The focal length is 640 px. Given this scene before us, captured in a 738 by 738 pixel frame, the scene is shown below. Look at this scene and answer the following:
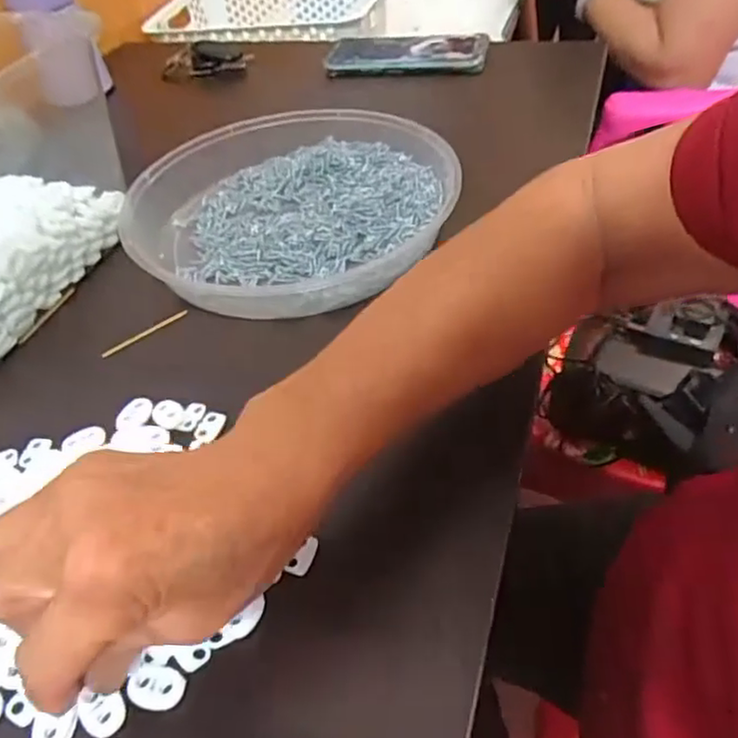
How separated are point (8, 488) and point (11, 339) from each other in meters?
0.12

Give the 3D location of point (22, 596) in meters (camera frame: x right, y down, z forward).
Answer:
(-0.115, 0.075, 0.212)

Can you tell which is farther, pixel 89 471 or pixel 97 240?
pixel 97 240

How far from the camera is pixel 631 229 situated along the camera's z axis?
0.28m

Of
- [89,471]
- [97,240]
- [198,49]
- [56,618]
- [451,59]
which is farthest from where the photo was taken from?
[198,49]

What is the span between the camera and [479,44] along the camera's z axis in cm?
65.3

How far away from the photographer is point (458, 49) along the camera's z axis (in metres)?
0.65

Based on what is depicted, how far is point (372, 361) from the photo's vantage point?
0.25m

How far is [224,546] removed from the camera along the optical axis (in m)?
0.21

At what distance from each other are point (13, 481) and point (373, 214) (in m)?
0.28

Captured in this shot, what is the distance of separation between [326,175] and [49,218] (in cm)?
20.2

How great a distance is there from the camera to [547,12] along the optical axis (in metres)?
1.04

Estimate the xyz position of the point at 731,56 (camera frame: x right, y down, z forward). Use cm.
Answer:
(49.4, -42.7, 87.3)

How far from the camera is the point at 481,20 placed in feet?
4.17

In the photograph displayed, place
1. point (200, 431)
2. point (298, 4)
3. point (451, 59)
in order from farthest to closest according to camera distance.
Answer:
point (298, 4) > point (451, 59) > point (200, 431)

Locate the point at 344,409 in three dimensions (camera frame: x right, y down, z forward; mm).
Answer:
(-9, 15, 235)

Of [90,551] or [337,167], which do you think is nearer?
[90,551]

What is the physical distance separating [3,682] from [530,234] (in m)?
0.29

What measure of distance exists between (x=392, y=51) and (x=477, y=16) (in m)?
0.73

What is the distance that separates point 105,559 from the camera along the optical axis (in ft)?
0.62

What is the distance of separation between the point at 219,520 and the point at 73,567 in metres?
0.04

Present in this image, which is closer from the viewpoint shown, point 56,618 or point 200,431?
point 56,618

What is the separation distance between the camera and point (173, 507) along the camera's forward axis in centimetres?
20.9
